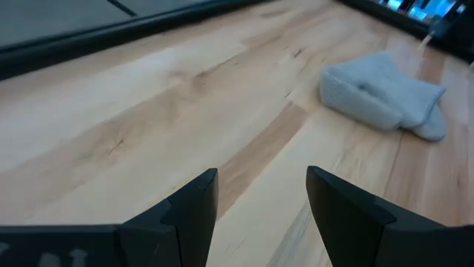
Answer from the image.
* **side offset from the jaws to the grey cloth at 389,100:** 165 millimetres right
* **forward gap from fingertips along the gripper's pointing direction to the grey cloth at 389,100:** 180 millimetres
